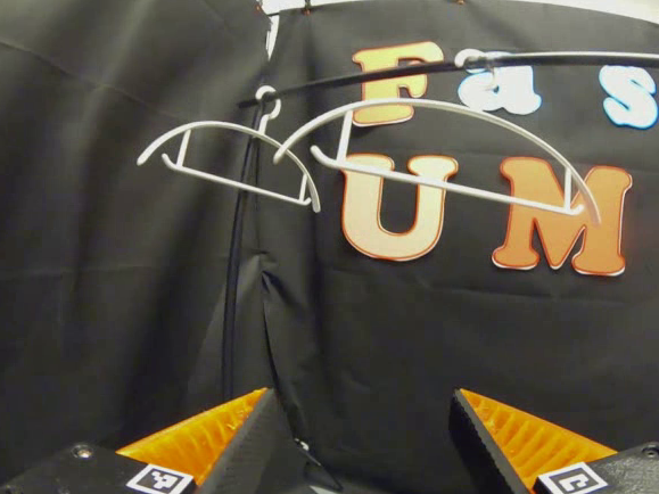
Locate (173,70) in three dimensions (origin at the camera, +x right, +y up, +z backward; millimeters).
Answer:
(-370, 446, -686)

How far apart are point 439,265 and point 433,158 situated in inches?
12.14

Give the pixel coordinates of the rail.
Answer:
(552, 58)

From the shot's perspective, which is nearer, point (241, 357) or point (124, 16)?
point (124, 16)

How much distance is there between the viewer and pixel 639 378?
24.16 inches

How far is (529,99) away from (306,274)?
826 mm

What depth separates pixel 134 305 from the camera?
656 mm

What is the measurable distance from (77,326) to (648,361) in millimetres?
1249

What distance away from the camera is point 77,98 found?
0.463 m

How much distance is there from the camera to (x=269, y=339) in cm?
106.6

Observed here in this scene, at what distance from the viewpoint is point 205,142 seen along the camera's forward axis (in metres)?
0.850

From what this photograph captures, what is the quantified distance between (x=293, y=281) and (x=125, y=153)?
2.016 feet

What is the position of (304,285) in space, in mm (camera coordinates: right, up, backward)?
(-74, -125, -1044)

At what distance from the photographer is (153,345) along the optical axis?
69.9cm

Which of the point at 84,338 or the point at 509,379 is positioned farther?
the point at 509,379

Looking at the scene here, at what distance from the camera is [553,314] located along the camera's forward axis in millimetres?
754

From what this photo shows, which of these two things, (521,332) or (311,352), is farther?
(311,352)

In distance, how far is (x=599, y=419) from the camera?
655 millimetres
